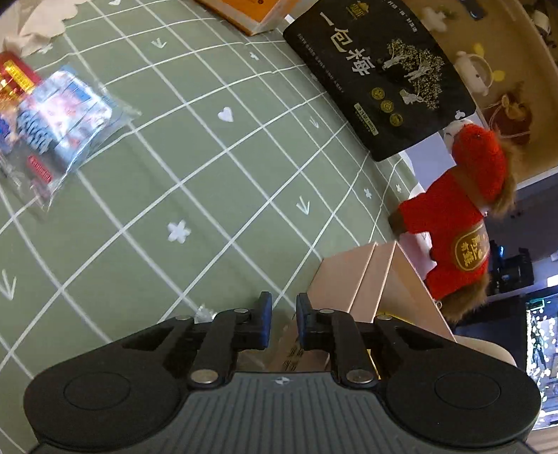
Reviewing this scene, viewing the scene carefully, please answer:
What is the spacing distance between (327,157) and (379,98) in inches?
4.74

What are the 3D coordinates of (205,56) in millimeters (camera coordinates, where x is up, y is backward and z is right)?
(159, -202, -68)

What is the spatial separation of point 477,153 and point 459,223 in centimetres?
8.5

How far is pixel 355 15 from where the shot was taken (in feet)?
0.809

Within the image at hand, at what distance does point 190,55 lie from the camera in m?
0.192

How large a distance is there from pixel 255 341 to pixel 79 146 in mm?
136

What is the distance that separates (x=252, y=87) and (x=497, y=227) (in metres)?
2.821

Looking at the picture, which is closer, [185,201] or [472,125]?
[185,201]

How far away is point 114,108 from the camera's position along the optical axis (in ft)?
0.446

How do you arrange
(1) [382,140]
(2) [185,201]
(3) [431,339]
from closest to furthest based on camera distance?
1. (3) [431,339]
2. (2) [185,201]
3. (1) [382,140]

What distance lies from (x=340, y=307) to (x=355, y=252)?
50 mm

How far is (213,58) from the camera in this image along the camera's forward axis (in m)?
0.207

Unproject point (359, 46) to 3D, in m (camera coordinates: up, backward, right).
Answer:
(0.229, -0.265, 0.101)

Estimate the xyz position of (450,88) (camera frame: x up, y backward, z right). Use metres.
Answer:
(0.169, -0.236, 0.205)

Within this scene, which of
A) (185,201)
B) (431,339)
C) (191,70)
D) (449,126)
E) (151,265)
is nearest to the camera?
(431,339)

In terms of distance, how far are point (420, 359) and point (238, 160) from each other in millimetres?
172

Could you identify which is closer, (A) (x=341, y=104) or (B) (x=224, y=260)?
(B) (x=224, y=260)

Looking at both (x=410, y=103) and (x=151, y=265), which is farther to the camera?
(x=410, y=103)

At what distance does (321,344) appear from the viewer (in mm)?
94

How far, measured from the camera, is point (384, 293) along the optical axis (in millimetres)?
191

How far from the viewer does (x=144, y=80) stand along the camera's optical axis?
15.9 centimetres

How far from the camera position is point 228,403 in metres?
0.046

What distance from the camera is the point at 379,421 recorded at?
1.54 inches
